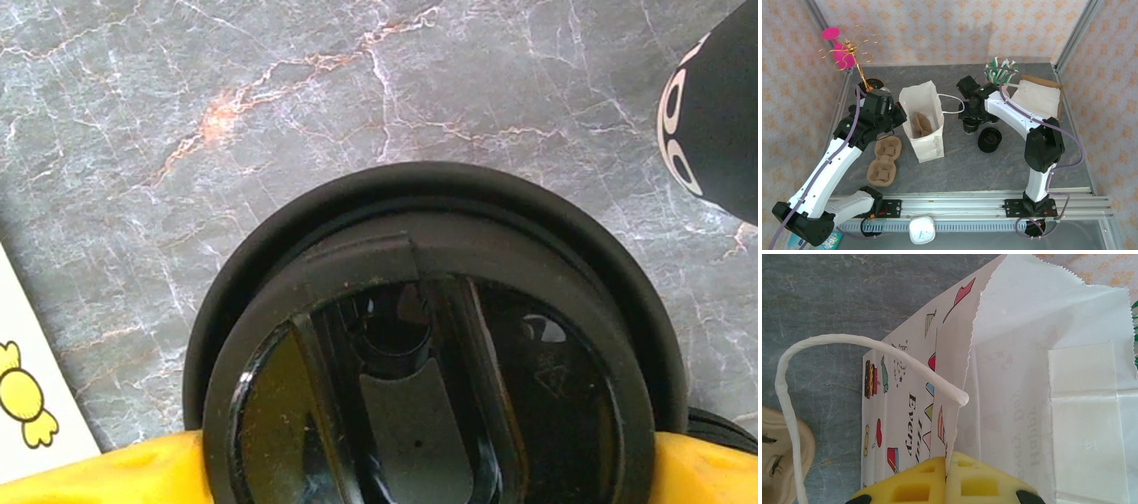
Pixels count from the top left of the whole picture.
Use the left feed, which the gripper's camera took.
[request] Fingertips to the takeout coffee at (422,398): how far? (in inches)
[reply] 0.7 inches
